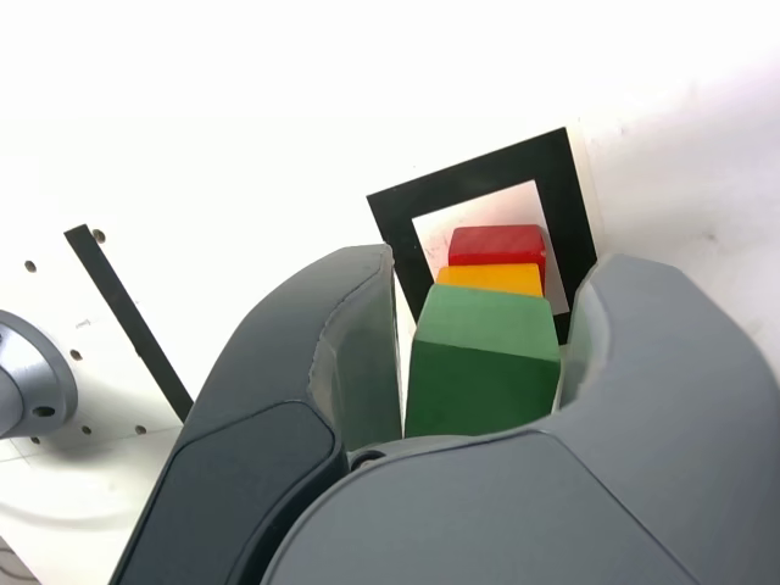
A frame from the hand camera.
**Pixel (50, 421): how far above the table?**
Pixel (50, 421) is 15 mm above the table.

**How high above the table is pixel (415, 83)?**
Measured up from the table, pixel (415, 83) is at 0 mm.

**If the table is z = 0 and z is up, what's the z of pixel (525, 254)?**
Relative to the table, the height of pixel (525, 254) is 39 mm.

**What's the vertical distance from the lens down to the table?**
The lens's height over the table is 231 mm.

